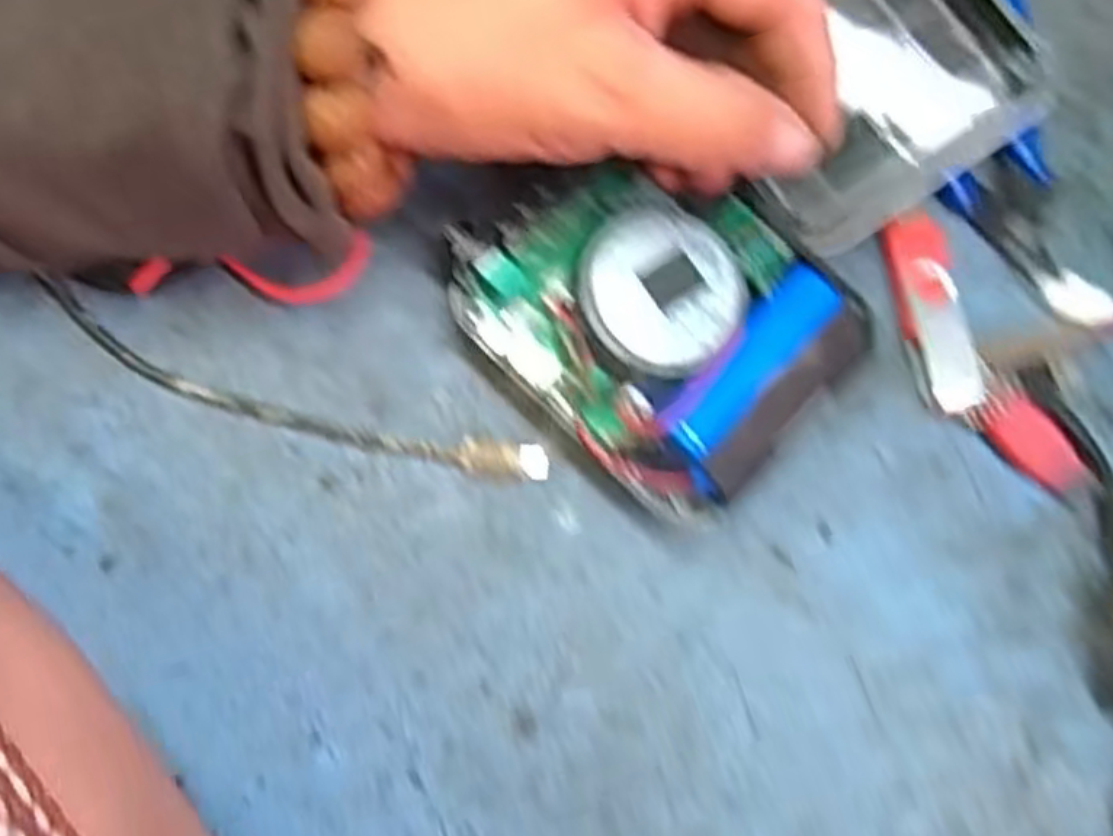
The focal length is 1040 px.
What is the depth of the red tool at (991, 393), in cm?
34.1
